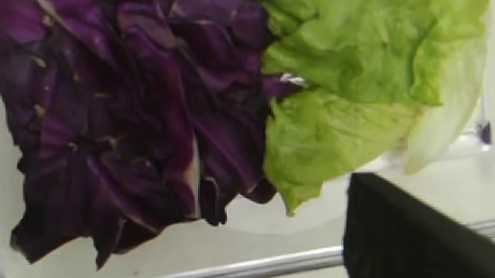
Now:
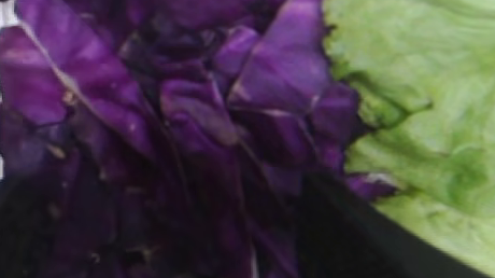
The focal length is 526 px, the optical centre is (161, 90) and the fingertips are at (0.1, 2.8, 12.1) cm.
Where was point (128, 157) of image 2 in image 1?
[94, 64]
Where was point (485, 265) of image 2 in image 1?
[369, 138]
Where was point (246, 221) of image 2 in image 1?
[187, 110]
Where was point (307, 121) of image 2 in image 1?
[229, 31]
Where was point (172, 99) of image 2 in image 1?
[126, 17]
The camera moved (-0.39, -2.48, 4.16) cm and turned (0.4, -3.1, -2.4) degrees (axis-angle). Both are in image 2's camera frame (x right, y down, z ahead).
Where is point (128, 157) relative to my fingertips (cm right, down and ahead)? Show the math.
Match in image 1: (94, 64)
Lens distortion: small
Without the rotation = (94, 64) rotated by (-0.4, 3.1, 2.4) degrees = (124, 66)
Shift in y = 66 − 157 = -91 px
Pixels from centre = 66 − 90 = -24 px
Depth = (focal length × move down − pixels from centre × move ahead) ÷ shift = (526 × (-2.48) − (-24) × 4.16) ÷ (-91) = (-1304.48 − (-99.84)) ÷ (-91) = -1204.64 ÷ (-91) = 13.2 cm
Right of the camera = (x − centre x) × depth ÷ focal length = (128 − 161) × 13.2 ÷ 526 = -0.8 cm
Down from the camera = (y − centre y) × depth ÷ focal length = (157 − 90) × 13.2 ÷ 526 = 1.7 cm
Offset = (right, down, depth) − fingertips = (-0.8, 1.7, 13.2) − (0.1, 2.8, 12.1) = (-0.9, -1.1, 1.1) cm
Would the fingertips close on that exact spot? maybe
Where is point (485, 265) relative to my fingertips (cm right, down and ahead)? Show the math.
Match in image 1: (369, 138)
Lens distortion: small
Without the rotation = (369, 138) rotated by (-0.4, 3.1, 2.4) degrees = (400, 152)
Shift in y = 152 − 265 = -113 px
Pixels from centre = 152 − 90 = 62 px
Depth = (focal length × move down − pixels from centre × move ahead) ÷ shift = (526 × (-2.48) − 62 × 4.16) ÷ (-113) = (-1304.48 − 257.92) ÷ (-113) = -1562.4 ÷ (-113) = 13.8 cm
Right of the camera = (x − centre x) × depth ÷ focal length = (485 − 161) × 13.8 ÷ 526 = 8.5 cm
Down from the camera = (y − centre y) × depth ÷ focal length = (265 − 90) × 13.8 ÷ 526 = 4.6 cm
Offset = (right, down, depth) − fingertips = (8.5, 4.6, 13.8) − (0.1, 2.8, 12.1) = (8.4, 1.8, 1.7) cm
Would the fingertips close on that exact spot? no
